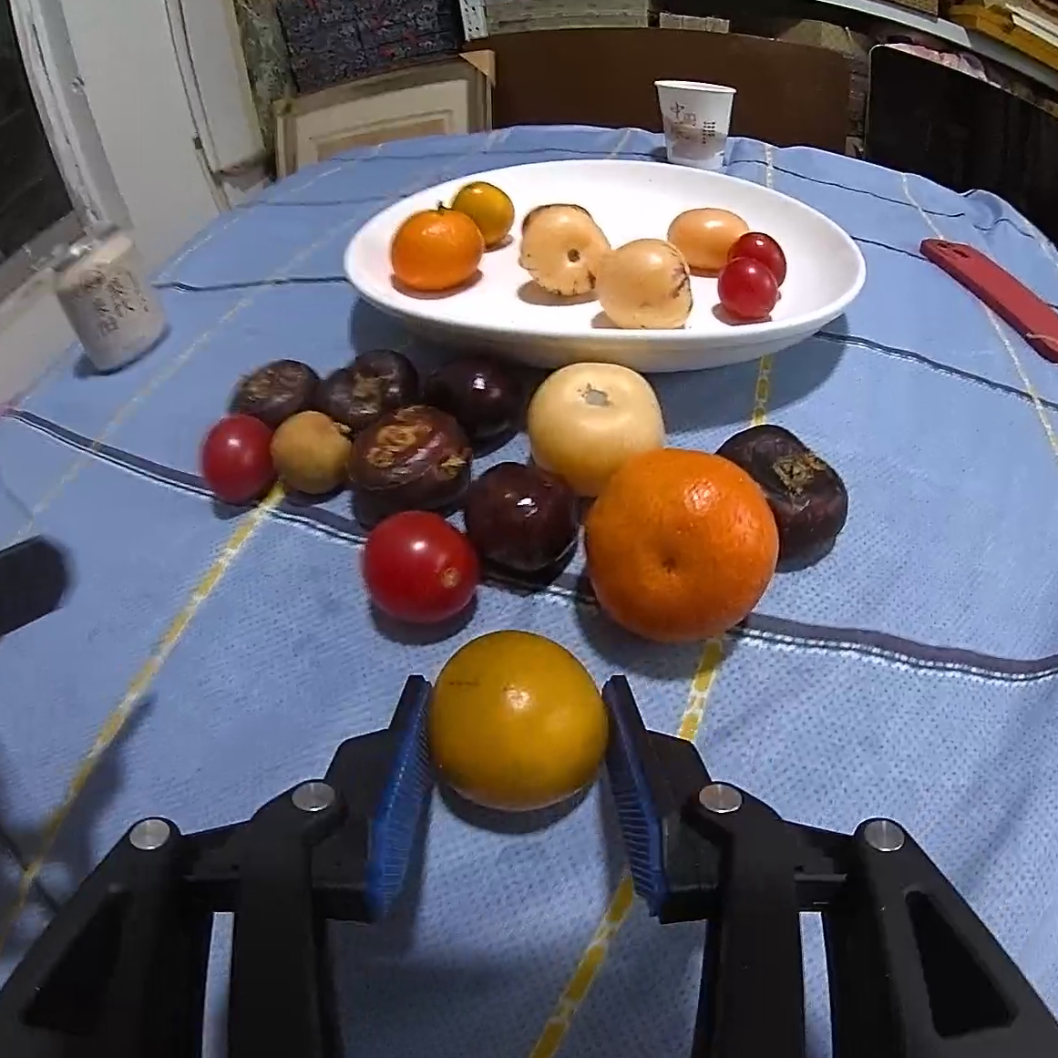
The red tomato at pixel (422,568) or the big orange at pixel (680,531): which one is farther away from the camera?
The red tomato.
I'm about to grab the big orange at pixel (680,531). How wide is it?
4.5 centimetres.
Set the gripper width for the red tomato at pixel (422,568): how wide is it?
3.0 centimetres.
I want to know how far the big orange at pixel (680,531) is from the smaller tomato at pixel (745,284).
15.0 centimetres.
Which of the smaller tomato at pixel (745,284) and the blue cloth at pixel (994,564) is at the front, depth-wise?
The blue cloth.
